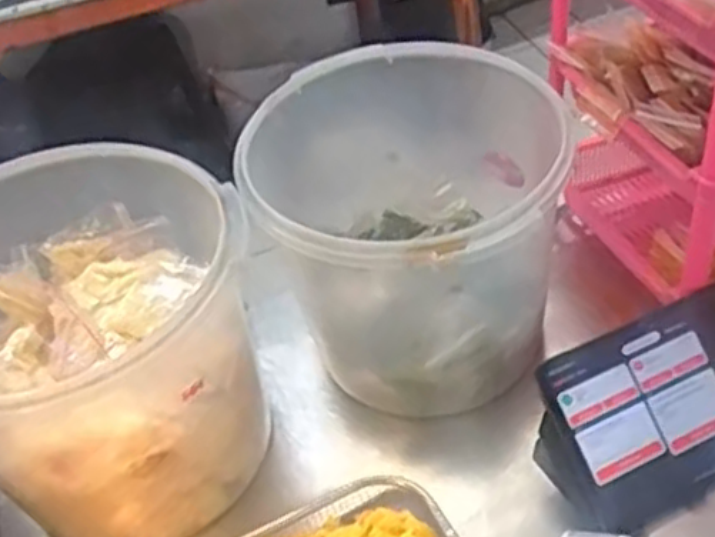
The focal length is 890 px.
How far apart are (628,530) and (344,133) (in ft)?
1.555

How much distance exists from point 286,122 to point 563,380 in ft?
1.178

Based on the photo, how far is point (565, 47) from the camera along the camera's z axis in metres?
0.922

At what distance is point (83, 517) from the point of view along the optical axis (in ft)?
2.580

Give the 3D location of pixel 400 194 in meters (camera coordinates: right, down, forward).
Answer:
(0.048, -0.081, 0.987)

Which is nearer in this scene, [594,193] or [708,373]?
[708,373]

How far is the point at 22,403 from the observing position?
2.107 ft

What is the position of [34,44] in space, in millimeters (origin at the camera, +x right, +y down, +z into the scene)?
(-595, -414, 1765)

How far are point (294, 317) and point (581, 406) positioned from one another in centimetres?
35.1

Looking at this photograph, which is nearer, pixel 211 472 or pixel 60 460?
pixel 60 460

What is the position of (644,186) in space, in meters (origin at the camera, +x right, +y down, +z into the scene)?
(0.348, -0.100, 1.058)

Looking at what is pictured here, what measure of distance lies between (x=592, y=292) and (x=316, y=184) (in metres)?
0.356

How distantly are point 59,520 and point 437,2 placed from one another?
206.0cm

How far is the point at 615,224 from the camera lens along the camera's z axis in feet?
3.392

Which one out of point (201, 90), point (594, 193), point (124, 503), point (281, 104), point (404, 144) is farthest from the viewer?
point (201, 90)

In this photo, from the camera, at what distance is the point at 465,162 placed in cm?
98.5

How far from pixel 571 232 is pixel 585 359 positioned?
11.45 inches

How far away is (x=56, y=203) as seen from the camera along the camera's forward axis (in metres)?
0.862

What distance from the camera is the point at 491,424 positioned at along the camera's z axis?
0.895 m

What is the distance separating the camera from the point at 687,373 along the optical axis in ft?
2.584

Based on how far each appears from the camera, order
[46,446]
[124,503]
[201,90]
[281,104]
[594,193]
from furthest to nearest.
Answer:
[201,90], [594,193], [281,104], [124,503], [46,446]

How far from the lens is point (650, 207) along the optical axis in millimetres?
1044

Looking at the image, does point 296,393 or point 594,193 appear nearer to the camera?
point 296,393
